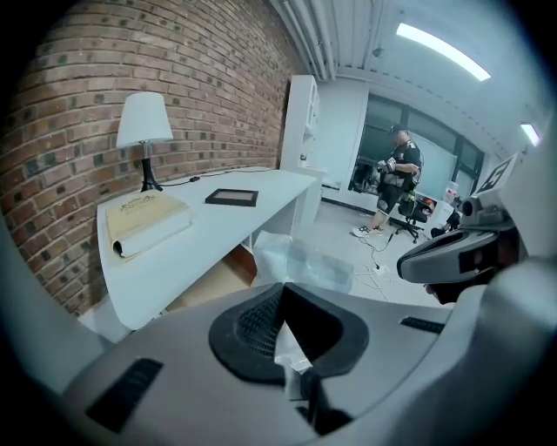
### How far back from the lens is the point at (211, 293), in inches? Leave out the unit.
13.6

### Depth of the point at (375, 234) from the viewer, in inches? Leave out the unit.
70.7

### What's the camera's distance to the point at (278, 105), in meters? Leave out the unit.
1.225

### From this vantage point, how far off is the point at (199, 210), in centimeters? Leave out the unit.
31.5

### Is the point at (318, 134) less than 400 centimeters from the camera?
yes

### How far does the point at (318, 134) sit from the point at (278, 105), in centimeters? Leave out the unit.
132.8

